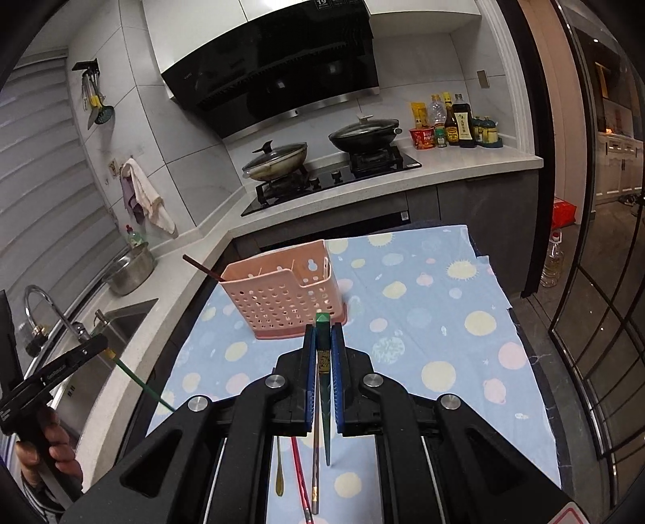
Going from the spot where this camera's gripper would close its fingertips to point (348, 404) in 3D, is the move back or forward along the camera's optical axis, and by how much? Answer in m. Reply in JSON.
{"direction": "back", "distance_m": 0.057}

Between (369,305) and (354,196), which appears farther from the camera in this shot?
(354,196)

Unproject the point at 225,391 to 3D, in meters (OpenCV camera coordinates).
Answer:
(-0.177, 0.215, 0.384)

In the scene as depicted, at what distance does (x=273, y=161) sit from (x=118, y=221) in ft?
2.763

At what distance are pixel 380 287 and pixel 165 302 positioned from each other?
22.53 inches

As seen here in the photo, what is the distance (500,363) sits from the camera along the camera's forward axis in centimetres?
27.3

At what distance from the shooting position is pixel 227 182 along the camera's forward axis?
1.247 meters

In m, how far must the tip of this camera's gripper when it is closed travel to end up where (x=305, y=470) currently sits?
0.249

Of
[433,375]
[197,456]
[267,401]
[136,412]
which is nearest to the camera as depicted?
[197,456]

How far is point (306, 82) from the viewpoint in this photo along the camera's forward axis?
951 millimetres

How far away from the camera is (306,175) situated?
1.164m

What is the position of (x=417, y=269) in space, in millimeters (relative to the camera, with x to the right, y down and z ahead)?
(193, -4, 496)

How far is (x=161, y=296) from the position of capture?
2.123 ft

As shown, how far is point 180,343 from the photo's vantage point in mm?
573

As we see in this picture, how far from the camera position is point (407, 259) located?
1.749 ft

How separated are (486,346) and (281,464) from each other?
13.30 inches

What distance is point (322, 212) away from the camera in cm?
87.9

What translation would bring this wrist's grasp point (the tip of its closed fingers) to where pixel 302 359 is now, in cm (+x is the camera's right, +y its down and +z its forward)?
(-0.9, -0.2, -3.7)

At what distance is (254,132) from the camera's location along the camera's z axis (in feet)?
3.898

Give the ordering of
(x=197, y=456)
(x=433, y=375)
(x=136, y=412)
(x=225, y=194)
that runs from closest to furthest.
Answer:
(x=197, y=456), (x=433, y=375), (x=136, y=412), (x=225, y=194)

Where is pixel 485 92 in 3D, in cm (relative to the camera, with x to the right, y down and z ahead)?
(81.4, -90.4, 81.9)

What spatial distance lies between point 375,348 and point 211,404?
34.2 centimetres

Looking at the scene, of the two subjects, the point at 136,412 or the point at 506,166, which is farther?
the point at 506,166

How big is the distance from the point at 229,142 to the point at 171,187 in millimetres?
565

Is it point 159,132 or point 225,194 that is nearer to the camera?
point 159,132

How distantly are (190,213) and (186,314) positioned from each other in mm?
492

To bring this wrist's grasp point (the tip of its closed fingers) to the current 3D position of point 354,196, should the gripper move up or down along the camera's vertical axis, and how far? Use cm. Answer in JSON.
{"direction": "up", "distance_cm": 29.4}
